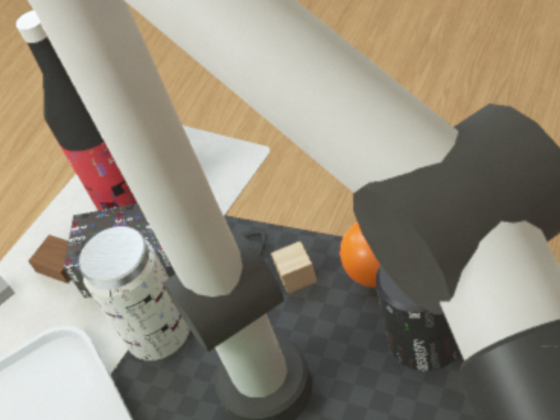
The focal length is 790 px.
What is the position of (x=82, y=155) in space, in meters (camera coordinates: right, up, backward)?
(-0.221, 0.060, -0.873)

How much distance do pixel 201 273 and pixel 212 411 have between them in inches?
9.30

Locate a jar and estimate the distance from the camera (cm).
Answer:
(133, 292), 75.6 cm

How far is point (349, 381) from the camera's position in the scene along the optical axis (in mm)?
788

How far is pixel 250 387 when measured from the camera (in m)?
0.743

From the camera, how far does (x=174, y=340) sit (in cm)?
83.2

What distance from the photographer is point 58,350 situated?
879 millimetres

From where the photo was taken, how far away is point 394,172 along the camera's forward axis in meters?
0.365

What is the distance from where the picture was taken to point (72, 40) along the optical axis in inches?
18.77

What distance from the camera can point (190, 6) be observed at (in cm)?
37.7

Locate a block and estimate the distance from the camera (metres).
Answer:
(294, 267), 0.850 metres

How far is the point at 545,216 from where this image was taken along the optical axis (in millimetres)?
364

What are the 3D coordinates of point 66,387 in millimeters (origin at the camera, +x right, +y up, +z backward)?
(-232, -192, -845)
